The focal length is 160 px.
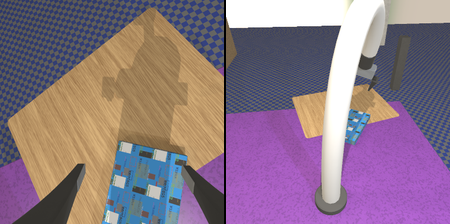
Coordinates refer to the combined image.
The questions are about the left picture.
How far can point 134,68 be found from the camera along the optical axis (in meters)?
0.324

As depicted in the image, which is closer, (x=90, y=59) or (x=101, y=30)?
(x=90, y=59)

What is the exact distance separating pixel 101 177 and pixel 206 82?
0.259m

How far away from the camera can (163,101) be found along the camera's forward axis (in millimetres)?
295

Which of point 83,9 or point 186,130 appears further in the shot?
point 83,9

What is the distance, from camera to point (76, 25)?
125.6 cm

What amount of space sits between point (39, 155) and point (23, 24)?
150.0 cm

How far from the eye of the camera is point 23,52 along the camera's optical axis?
1363mm

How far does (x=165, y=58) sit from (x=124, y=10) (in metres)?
1.055

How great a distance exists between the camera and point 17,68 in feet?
4.425

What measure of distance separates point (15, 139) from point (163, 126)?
1.073 feet

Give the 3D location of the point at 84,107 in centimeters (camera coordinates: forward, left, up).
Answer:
(34.0, 5.7, 0.9)

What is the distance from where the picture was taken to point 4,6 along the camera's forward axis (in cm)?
153.5

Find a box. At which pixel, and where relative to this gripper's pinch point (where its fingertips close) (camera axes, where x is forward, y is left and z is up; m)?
(144, 186), offset (0.112, -0.034, -0.069)

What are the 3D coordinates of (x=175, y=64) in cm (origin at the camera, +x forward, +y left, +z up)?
(30.1, -12.1, 9.0)

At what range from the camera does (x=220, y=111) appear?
0.869 ft

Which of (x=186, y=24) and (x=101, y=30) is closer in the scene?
(x=186, y=24)

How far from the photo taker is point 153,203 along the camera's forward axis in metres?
0.250
